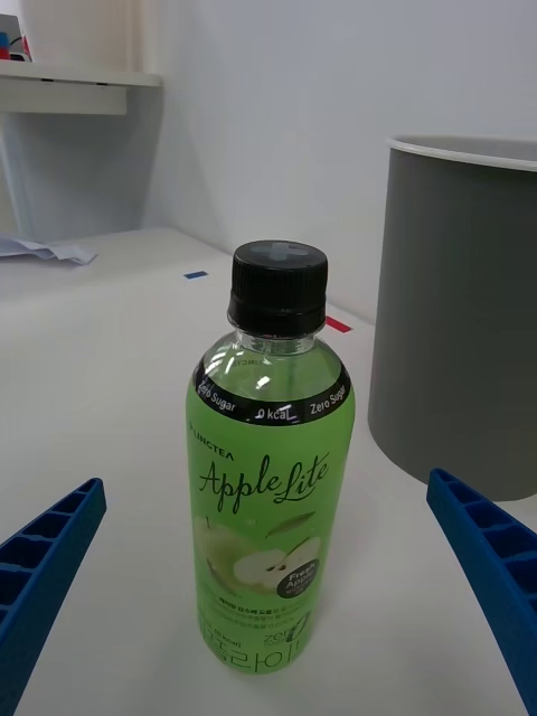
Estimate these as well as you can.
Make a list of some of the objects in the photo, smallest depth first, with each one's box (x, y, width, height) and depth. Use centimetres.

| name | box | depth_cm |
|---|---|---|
| green plastic bottle | [187, 242, 168, 431] | 13.7 |
| gray bin | [368, 136, 169, 364] | 28.2 |
| red tape piece | [326, 315, 26, 18] | 56.7 |
| blue tape piece | [183, 271, 25, 9] | 68.3 |
| white paper | [0, 234, 97, 31] | 69.9 |

